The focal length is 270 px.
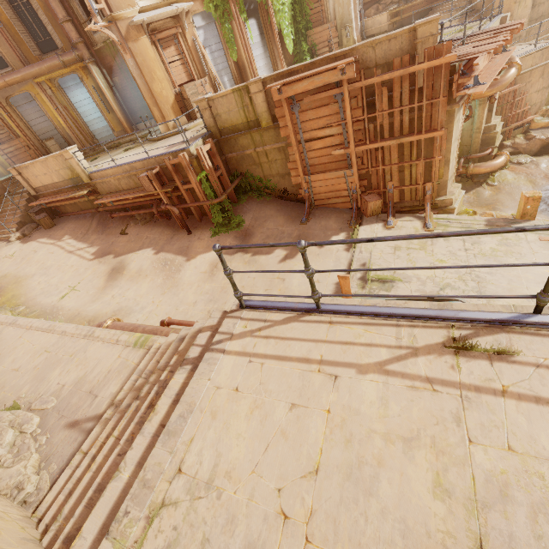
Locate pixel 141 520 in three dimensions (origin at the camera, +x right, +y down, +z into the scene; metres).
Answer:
(-1.08, 1.99, 2.23)

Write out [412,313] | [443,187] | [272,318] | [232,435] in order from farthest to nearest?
[443,187] → [272,318] → [412,313] → [232,435]

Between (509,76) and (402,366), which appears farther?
(509,76)

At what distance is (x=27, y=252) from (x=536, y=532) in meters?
18.2

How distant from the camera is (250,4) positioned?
1484 cm

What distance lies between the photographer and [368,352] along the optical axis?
271cm

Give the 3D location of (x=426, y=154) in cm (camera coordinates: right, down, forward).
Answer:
(516, -406, 930)

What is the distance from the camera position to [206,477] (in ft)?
7.61

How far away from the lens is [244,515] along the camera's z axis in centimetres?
205

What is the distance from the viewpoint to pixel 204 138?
10734 mm

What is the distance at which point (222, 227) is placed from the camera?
11.3 metres

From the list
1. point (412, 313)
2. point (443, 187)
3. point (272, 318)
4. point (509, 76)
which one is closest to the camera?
point (412, 313)

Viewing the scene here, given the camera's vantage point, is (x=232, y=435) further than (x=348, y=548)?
Yes

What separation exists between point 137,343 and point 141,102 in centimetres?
1752

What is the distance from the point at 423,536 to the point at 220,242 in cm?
1018

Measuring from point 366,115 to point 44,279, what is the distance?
14145 mm

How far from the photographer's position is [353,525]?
1835 mm

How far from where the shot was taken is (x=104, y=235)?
1320 centimetres

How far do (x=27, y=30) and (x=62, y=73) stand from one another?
8.00 ft

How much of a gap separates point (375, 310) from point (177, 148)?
10399mm

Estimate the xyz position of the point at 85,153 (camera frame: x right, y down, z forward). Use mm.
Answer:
(-12705, -8153, 18438)

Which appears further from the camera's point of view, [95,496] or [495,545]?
[95,496]

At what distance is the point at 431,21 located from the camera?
23.5 ft
